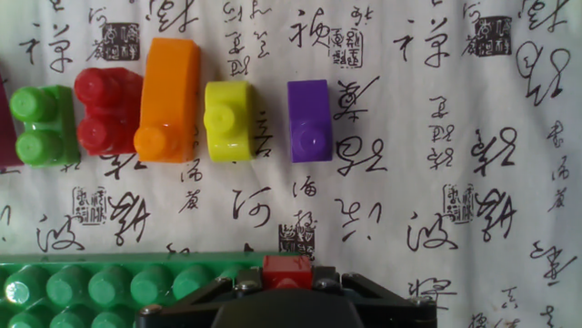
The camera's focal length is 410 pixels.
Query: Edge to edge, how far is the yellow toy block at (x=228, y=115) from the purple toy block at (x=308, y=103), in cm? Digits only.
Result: 2.7
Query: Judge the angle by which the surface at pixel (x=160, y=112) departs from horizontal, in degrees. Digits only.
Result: 11
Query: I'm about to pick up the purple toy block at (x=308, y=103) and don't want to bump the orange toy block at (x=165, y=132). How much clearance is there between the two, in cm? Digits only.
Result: 7.0
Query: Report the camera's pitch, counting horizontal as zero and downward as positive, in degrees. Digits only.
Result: 87
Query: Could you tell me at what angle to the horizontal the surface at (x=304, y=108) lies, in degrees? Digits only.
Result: 27
